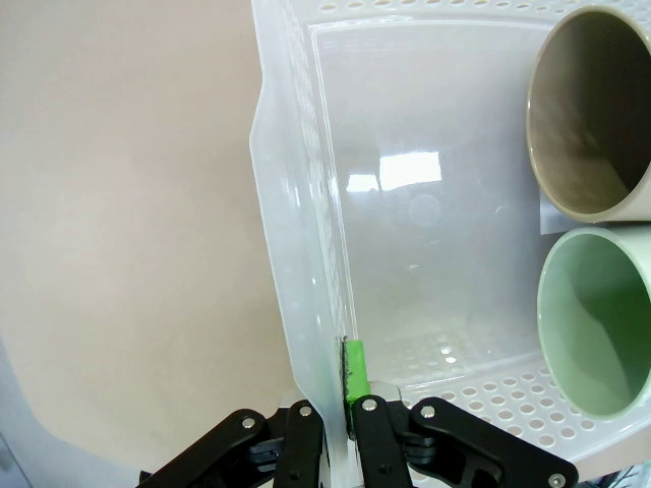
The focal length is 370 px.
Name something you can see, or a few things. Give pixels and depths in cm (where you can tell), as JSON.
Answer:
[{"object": "tan cup", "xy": [590, 113]}, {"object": "basket wall", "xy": [296, 306], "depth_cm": 9.9}]

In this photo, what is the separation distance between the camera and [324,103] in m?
0.187

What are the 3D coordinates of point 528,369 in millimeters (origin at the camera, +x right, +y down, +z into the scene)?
(134, 79, 209)

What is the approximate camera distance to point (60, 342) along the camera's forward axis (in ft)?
0.931

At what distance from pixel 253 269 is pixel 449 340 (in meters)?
0.132

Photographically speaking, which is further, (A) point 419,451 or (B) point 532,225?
(B) point 532,225

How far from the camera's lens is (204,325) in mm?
244

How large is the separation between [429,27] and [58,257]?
0.326 m

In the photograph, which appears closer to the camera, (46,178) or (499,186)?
(499,186)

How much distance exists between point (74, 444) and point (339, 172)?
43.8 cm

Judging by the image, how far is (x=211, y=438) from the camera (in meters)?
0.087

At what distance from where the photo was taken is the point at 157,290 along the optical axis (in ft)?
0.804

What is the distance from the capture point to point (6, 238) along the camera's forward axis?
0.272 meters

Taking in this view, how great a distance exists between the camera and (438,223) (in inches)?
7.87

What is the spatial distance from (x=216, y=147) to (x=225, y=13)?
88 mm

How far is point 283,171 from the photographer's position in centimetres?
9.4

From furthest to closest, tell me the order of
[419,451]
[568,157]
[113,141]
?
[113,141] > [568,157] > [419,451]

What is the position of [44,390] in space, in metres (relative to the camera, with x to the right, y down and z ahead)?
(-0.323, 0.163, 0.313)
